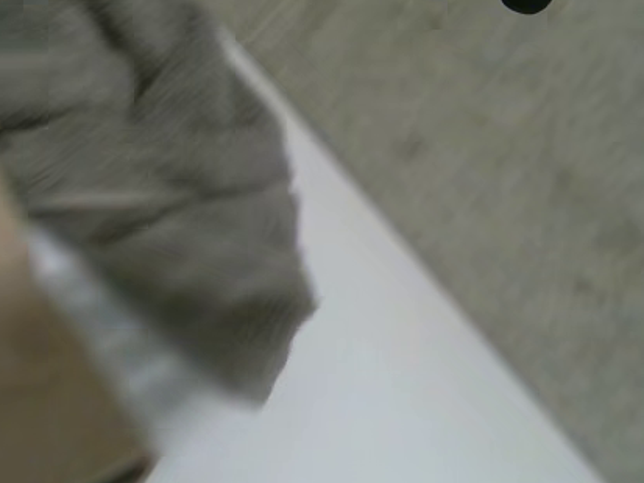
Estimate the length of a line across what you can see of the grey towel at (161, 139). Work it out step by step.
True span ≈ 12.8 cm
Endpoints: (72, 242), (227, 65)
Span in pixels = √((227 - 72)² + (242 - 65)²) = 235 px
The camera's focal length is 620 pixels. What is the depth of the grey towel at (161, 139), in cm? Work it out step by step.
Distance = focal length × true span / span in pixels = 620 × 12.8 / 235 = 33.8 cm
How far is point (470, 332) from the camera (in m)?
0.60
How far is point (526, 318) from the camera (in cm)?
59.4
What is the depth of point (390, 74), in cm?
62.0
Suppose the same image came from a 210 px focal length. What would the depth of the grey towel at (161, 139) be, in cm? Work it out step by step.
Distance = focal length × true span / span in pixels = 210 × 12.8 / 235 = 11.4 cm
